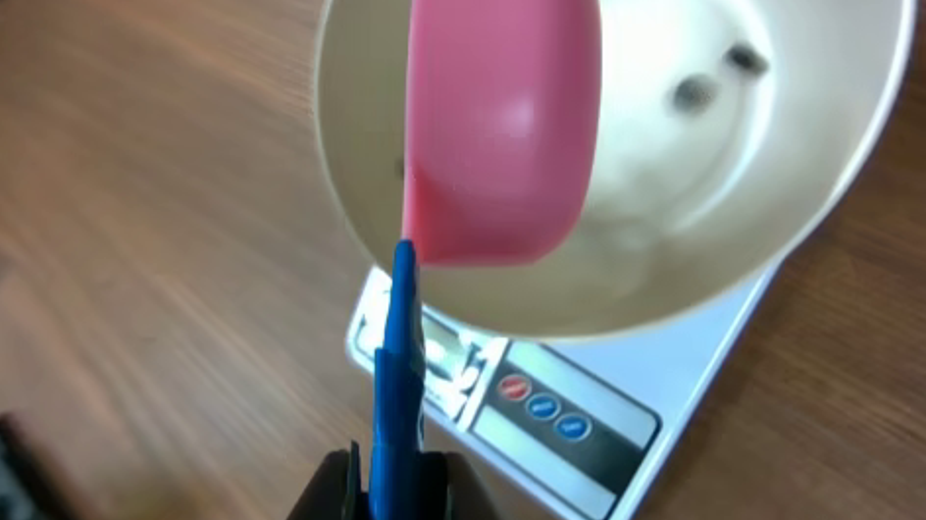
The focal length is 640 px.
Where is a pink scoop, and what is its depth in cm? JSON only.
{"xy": [501, 116], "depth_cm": 10.7}
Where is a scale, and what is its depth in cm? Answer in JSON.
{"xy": [571, 411], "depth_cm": 25.6}
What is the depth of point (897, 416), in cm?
21.5
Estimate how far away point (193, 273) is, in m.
0.417
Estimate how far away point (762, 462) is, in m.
0.237
